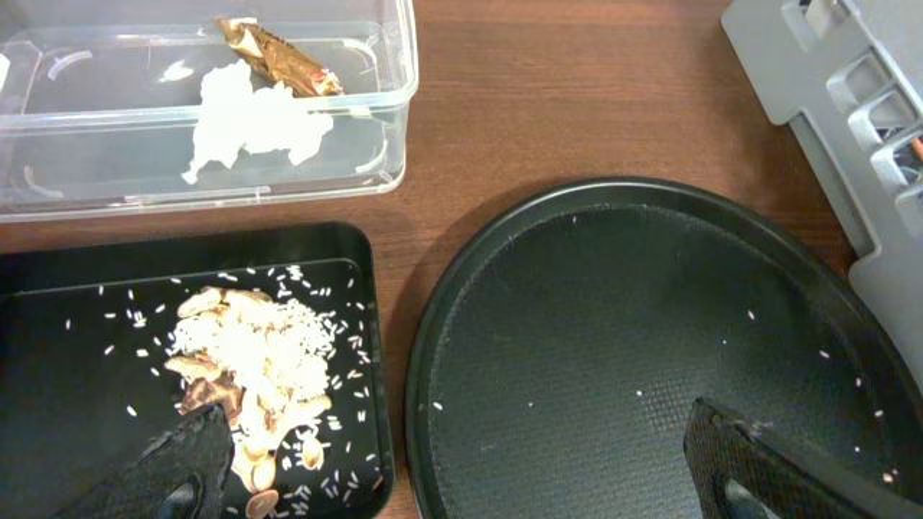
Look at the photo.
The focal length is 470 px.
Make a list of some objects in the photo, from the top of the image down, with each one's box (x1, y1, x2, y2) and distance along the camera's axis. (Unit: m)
clear plastic container: [0, 0, 418, 222], 0.386 m
gray plastic basket: [723, 0, 923, 386], 0.399 m
brown crumpled wrapper: [216, 19, 343, 97], 0.384 m
white crumpled tissue: [182, 59, 333, 185], 0.276 m
black round tray: [405, 179, 923, 518], 0.334 m
black rectangular tray: [0, 223, 395, 519], 0.294 m

